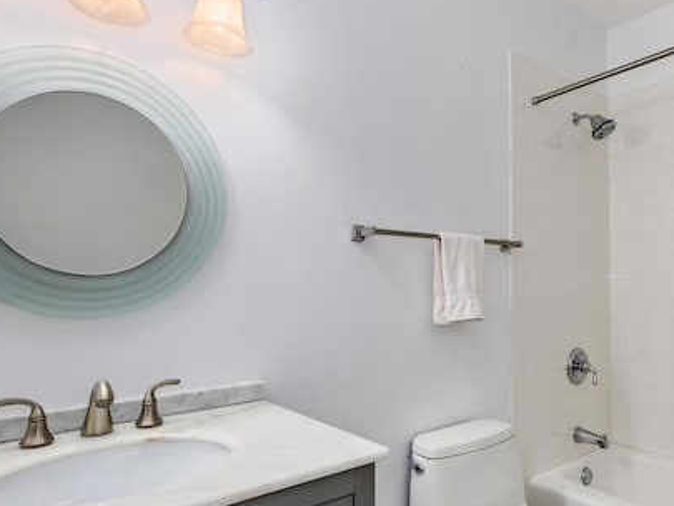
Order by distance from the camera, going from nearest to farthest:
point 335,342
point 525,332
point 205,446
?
point 205,446, point 335,342, point 525,332

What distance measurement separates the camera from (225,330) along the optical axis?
4.09 feet

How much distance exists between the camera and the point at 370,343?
1.50m

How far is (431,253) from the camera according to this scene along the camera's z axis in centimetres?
167

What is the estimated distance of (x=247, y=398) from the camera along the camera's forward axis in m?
1.24

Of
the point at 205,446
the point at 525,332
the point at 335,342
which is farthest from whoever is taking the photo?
the point at 525,332

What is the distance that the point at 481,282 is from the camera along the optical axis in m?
1.69

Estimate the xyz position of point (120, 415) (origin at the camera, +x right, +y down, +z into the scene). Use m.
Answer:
(-0.46, 0.35, 1.08)

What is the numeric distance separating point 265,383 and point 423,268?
667 mm

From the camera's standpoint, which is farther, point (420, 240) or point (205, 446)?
point (420, 240)

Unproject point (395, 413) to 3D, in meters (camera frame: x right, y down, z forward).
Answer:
(0.19, 0.52, 1.54)

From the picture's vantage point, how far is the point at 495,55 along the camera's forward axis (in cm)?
192

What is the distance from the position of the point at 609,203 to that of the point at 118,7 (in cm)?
227

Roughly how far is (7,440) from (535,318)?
1782 millimetres

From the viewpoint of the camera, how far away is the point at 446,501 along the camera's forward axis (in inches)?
57.1

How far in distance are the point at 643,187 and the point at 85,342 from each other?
7.87 feet

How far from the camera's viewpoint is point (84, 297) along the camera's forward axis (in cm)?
108

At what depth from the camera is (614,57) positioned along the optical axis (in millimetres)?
2404

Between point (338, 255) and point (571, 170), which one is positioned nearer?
point (338, 255)

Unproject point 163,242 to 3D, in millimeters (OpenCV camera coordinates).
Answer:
(-394, -23, 1163)

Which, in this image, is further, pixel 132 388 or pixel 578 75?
pixel 578 75

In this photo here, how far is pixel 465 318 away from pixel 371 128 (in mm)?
697

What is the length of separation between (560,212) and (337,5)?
1320 mm
